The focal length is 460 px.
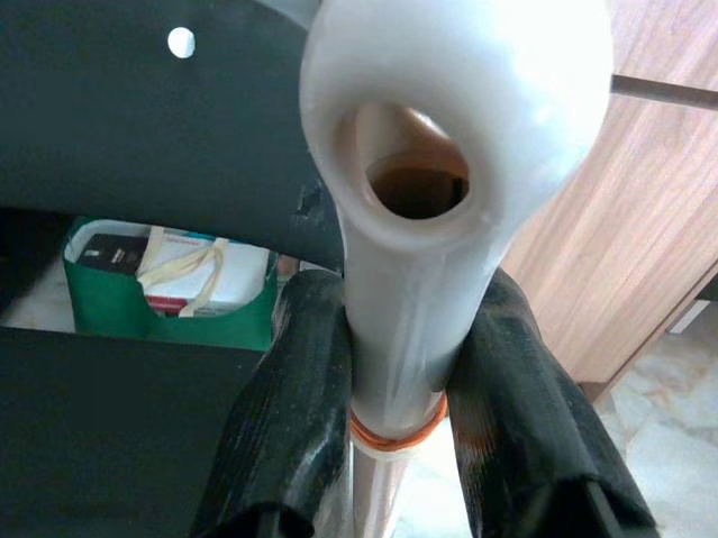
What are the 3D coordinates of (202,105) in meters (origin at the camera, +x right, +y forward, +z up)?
(-0.111, 0.327, 0.117)

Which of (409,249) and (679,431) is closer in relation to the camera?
(409,249)

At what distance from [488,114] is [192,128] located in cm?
31.3

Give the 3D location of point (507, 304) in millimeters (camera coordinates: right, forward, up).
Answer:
(25, 78, -6)

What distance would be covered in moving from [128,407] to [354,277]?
436 mm

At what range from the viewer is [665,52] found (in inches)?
20.73

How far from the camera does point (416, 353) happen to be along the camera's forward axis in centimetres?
7.4

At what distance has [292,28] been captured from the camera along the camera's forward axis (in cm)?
32.5

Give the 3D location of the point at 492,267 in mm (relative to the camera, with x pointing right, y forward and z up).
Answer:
(19, 64, 0)

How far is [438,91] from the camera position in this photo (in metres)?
0.061

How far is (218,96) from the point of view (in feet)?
1.073

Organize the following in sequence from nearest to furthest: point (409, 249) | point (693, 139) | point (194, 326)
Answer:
1. point (409, 249)
2. point (693, 139)
3. point (194, 326)

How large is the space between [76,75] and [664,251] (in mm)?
810

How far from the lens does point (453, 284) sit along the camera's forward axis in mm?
63

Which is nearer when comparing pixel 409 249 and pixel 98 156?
pixel 409 249

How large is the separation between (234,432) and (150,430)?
41.1 cm

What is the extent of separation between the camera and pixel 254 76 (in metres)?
0.326

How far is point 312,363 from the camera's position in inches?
2.61

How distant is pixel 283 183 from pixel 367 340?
28.3 cm

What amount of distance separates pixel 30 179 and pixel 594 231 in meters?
0.699

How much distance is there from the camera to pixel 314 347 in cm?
6.9

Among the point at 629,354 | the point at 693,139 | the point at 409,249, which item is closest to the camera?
the point at 409,249

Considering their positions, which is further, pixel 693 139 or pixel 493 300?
pixel 693 139
